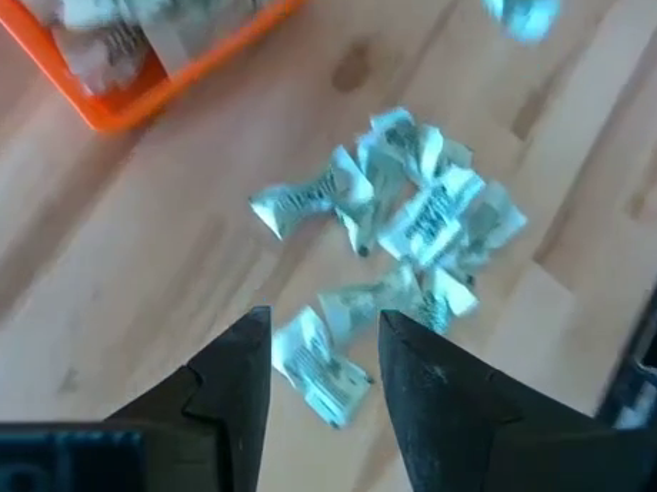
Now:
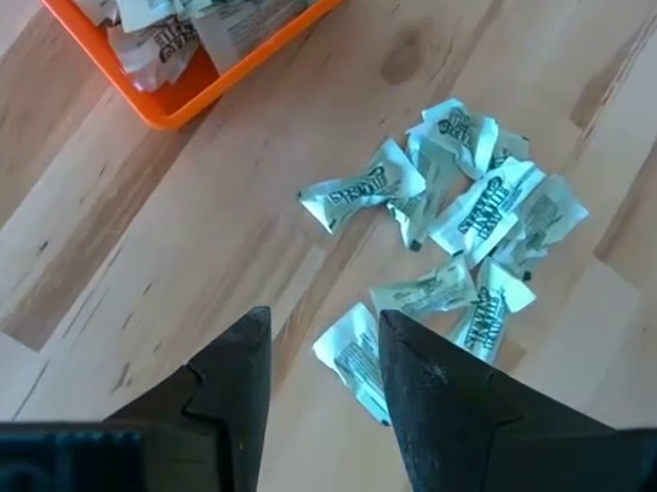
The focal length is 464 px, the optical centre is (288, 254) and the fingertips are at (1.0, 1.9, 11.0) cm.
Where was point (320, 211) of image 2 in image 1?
[270, 216]
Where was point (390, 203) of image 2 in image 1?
[339, 209]
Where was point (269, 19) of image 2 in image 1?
[221, 24]
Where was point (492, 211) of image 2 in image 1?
[436, 218]
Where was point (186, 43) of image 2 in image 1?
[136, 47]
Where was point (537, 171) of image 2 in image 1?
[478, 180]
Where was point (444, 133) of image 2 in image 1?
[392, 142]
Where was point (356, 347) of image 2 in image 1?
[305, 350]
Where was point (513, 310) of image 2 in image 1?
[456, 312]
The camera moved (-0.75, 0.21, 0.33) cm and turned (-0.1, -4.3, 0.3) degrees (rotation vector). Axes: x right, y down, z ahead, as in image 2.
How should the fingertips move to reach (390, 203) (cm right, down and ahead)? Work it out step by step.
Match in image 1: (339, 209)
Lens distortion: small
Without the rotation = (339, 209) rotated by (0.1, 4.3, -0.3) degrees = (374, 207)
Disparity in x = 374 - 390 = -16 px
Pixels from centre = 374 - 288 = 86 px
Depth = (focal length * move right - pixels from centre * move ahead) / disparity = (464 * (-0.75) - 86 * 0.33) / (-16) = (-348 - 28.38) / (-16) = -376.38 / (-16) = 23.5 cm
Right of the camera = (x - centre x) * depth / focal length = (390 - 288) * 23.5 / 464 = 5.2 cm
Down from the camera = (y - centre y) * depth / focal length = (203 - 254) * 23.5 / 464 = -2.6 cm
From the fingertips = (right, down, depth) - fingertips = (5.2, -2.6, 23.5) - (1.0, 1.9, 11.0) = (4.2, -4.5, 12.5) cm
Would closing now pinch that exact spot? no
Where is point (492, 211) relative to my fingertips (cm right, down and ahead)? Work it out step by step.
Match in image 1: (436, 218)
Lens distortion: small
Without the rotation = (436, 218) rotated by (0.1, 4.3, -0.3) degrees = (475, 215)
Disparity in x = 475 - 492 = -17 px
Pixels from centre = 475 - 288 = 187 px
Depth = (focal length * move right - pixels from centre * move ahead) / disparity = (464 * (-0.75) - 187 * 0.33) / (-17) = (-348 - 61.71) / (-17) = -409.71 / (-17) = 24.1 cm
Right of the camera = (x - centre x) * depth / focal length = (492 - 288) * 24.1 / 464 = 10.6 cm
Down from the camera = (y - centre y) * depth / focal length = (211 - 254) * 24.1 / 464 = -2.2 cm
From the fingertips = (right, down, depth) - fingertips = (10.6, -2.2, 24.1) - (1.0, 1.9, 11.0) = (9.6, -4.1, 13.1) cm
Would closing now pinch that exact spot? no
